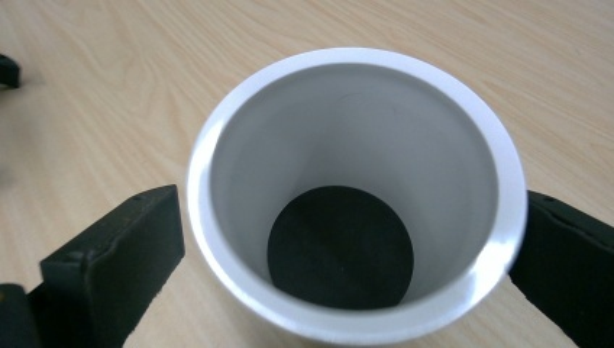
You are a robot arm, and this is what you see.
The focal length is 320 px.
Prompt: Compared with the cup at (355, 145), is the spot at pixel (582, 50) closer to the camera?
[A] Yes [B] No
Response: [B] No

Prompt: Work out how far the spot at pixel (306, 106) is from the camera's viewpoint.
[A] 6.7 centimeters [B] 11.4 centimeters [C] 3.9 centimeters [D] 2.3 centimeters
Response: [B] 11.4 centimeters

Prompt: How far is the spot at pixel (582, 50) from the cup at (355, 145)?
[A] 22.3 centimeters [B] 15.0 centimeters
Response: [A] 22.3 centimeters

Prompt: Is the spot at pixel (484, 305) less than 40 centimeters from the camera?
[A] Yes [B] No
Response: [A] Yes

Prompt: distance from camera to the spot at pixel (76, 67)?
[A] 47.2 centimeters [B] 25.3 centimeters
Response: [B] 25.3 centimeters

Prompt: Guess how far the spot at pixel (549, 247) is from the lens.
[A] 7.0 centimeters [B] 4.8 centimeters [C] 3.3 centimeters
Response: [A] 7.0 centimeters

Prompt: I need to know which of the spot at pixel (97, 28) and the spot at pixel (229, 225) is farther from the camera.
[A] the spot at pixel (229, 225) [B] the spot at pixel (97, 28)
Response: [B] the spot at pixel (97, 28)

